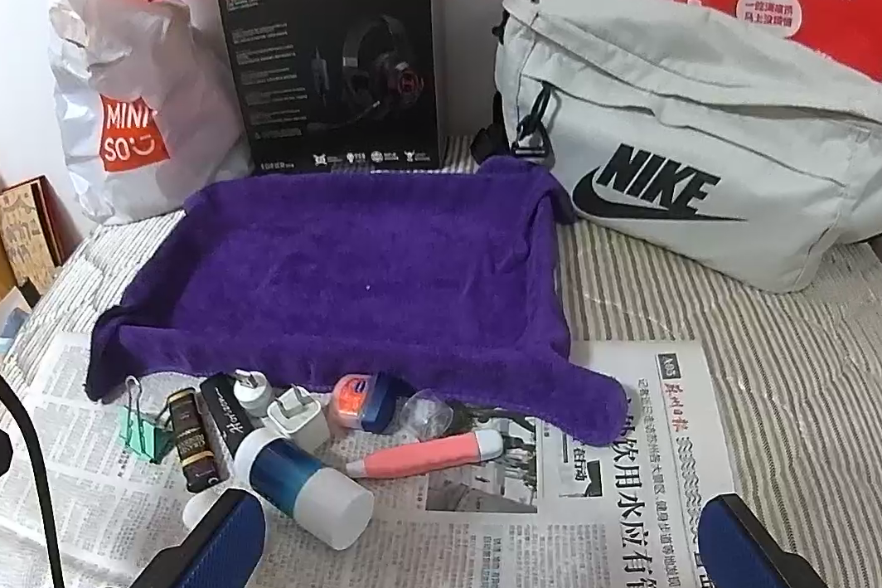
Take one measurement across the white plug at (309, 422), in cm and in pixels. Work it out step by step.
Real size ≈ 3.9 cm
Edge pixels: (274, 401), (330, 436)
Size in pixels = √((330 - 274)² + (436 - 401)²) = 66 px
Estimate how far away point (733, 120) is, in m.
0.32
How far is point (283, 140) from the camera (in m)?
0.48
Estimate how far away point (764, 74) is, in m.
0.32
